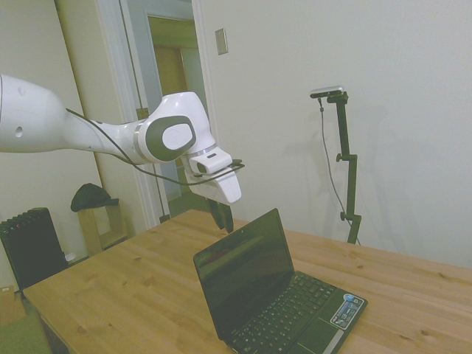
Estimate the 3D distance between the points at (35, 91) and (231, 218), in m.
0.457
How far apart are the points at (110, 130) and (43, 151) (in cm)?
16.9
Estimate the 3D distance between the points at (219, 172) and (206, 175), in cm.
3.4
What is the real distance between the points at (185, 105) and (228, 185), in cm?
18.8
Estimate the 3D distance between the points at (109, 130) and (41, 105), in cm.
19.1
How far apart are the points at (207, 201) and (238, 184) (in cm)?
14.2
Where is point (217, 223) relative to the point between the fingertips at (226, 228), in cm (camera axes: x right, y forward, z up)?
-2.3, 0.7, 1.2
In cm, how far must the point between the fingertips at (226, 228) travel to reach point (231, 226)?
3.2
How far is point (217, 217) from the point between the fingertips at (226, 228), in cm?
3.6
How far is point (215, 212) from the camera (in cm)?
73.6
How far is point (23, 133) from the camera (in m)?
0.395
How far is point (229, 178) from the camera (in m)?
0.611
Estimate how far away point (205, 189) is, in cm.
69.1
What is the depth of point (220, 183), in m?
0.601
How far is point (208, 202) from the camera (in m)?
0.730
